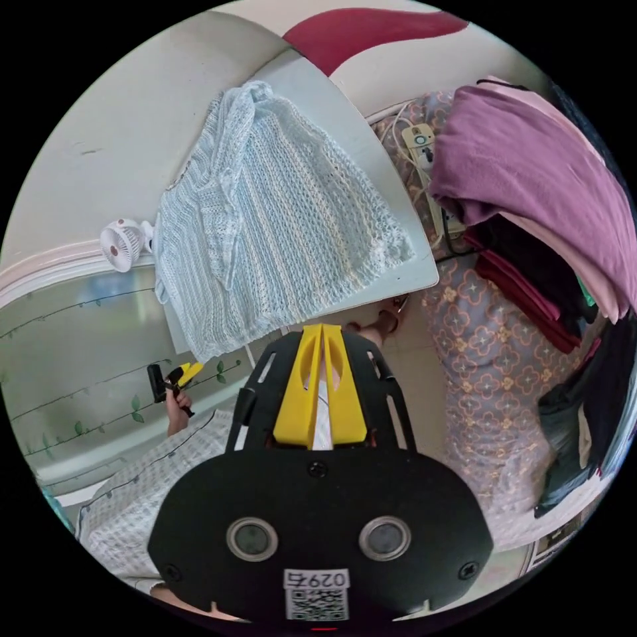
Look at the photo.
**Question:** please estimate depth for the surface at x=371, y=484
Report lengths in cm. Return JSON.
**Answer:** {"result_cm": 4.0}

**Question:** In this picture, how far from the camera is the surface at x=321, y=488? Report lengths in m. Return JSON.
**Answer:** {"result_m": 0.040}

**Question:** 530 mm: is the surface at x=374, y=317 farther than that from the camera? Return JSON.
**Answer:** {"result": true}

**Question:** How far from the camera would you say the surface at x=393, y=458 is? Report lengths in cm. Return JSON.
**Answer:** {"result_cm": 4.6}

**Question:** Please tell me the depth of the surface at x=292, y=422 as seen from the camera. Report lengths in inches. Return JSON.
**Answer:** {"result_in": 2.5}

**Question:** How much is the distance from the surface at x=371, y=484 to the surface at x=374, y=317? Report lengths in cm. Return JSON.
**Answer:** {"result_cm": 108.5}

